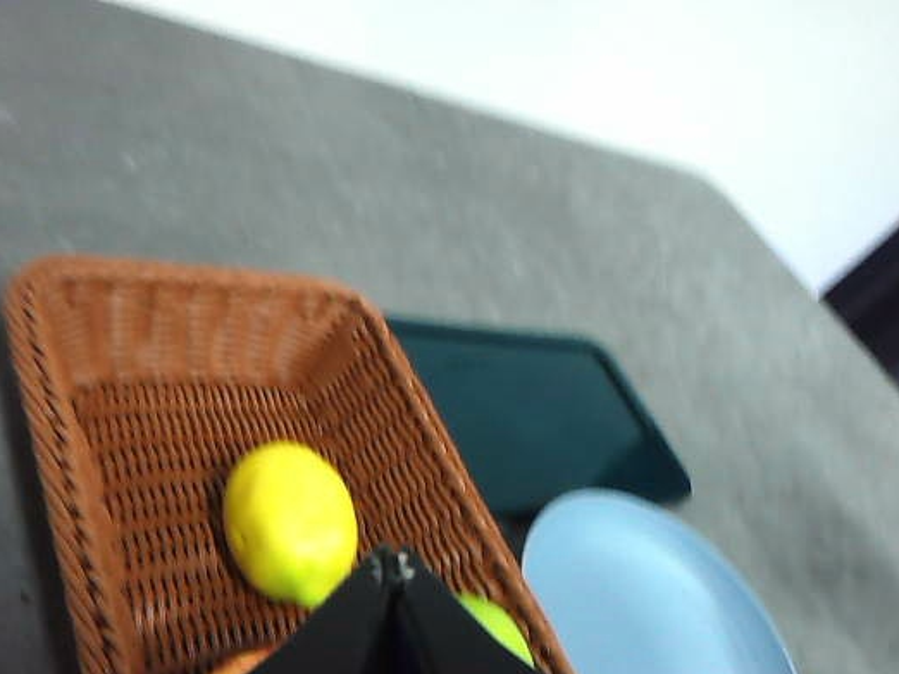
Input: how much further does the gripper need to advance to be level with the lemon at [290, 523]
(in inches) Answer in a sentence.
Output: The approach-axis offset between the TCP and the lemon at [290, 523] is 6.9 inches.
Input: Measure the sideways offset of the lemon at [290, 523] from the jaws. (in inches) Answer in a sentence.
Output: I need to move sideways to line up with the lemon at [290, 523], and the move is 1.7 inches to the left.
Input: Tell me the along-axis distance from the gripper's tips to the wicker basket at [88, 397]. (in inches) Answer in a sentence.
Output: Projected onto the approach axis, the distance from the fingertips to the wicker basket at [88, 397] comes to 9.5 inches.
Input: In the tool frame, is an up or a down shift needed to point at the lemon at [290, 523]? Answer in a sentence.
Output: For pointing at the lemon at [290, 523], the required vertical shift in the tool frame is down.
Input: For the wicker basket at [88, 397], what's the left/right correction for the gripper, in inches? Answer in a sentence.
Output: In the left-right direction, the wicker basket at [88, 397] is displaced from the claw by 5.7 inches to the left.
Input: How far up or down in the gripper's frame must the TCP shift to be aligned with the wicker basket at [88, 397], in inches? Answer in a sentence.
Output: For the arm to point straight at the wicker basket at [88, 397], its up/down shift in the gripper frame is 2.1 inches down.
